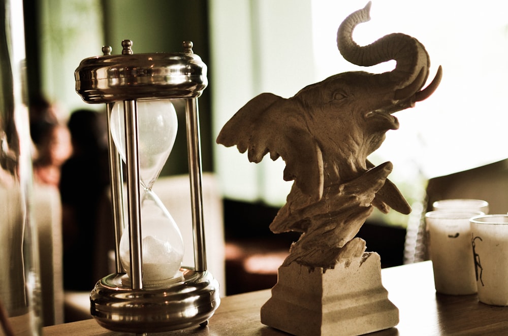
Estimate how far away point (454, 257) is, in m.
1.19
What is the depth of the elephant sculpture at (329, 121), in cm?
107.0
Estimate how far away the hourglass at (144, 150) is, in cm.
105.6
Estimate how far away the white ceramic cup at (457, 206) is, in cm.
127.8
